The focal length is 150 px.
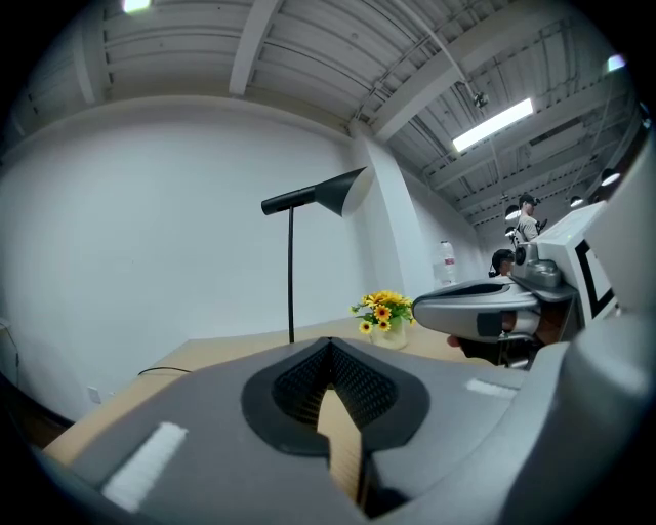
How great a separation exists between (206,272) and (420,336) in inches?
39.05

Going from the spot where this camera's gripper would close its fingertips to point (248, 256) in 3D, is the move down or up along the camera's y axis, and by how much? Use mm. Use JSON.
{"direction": "up", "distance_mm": 78}

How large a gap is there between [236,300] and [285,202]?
2.028 feet

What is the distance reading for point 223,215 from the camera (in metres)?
0.801

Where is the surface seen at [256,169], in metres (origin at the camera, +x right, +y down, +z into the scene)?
(-0.522, -0.673, 0.982)

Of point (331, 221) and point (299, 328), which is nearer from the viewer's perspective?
point (299, 328)

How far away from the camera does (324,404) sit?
196 millimetres

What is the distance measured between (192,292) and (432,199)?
13.187 ft

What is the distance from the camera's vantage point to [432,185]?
119.05 inches

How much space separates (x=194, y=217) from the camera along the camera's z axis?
712 millimetres

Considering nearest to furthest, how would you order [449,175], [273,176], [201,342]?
1. [201,342]
2. [273,176]
3. [449,175]

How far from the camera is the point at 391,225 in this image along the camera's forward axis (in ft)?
3.966

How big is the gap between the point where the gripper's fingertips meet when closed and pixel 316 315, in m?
0.874

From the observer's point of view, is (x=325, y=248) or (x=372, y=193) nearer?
(x=325, y=248)

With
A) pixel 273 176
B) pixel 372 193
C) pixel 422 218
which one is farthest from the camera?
pixel 422 218

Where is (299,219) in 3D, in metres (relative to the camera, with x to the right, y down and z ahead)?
(-0.196, -0.289, 1.052)

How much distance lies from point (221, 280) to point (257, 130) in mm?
1327

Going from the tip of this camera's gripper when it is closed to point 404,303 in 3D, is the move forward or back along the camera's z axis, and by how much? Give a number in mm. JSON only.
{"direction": "forward", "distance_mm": 287}

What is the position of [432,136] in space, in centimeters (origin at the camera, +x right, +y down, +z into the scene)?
(185.5, -222.1, 200.1)

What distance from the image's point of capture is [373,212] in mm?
1359

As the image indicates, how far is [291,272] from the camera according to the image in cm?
36.6

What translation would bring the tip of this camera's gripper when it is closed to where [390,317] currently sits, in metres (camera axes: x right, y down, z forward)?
(0.156, 0.095, 0.269)

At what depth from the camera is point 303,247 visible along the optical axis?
3.323ft

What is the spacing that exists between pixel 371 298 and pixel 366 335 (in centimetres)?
21.7

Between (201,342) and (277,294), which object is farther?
(277,294)

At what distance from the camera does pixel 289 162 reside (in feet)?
3.778

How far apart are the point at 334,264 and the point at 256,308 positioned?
0.594 metres
